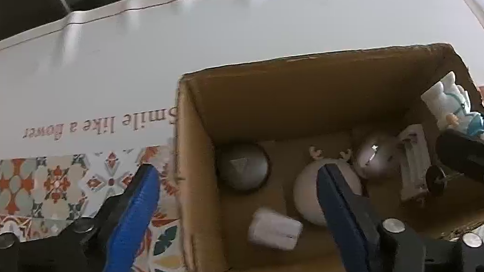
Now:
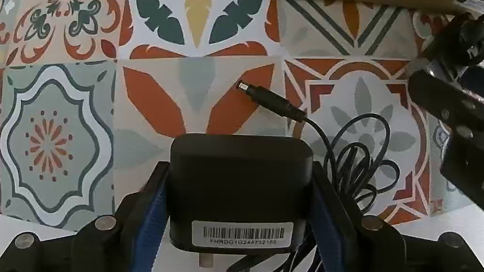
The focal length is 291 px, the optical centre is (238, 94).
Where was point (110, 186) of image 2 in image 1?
out of view
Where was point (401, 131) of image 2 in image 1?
out of view
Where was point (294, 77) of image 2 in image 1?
out of view
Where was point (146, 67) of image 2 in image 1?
out of view
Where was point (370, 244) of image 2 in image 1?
on the gripper
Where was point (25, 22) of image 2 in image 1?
out of view
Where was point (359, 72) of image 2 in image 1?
out of view
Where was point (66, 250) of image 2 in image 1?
on the gripper
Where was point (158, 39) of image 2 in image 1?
out of view
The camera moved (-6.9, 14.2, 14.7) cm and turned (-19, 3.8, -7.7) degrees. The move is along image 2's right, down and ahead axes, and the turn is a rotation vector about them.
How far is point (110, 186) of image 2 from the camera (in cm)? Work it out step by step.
In image 1: out of view, so can't triangulate
Depth ~ 14.1 cm
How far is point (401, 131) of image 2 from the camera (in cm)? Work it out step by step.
In image 1: out of view, so can't triangulate
Depth ~ 14.9 cm
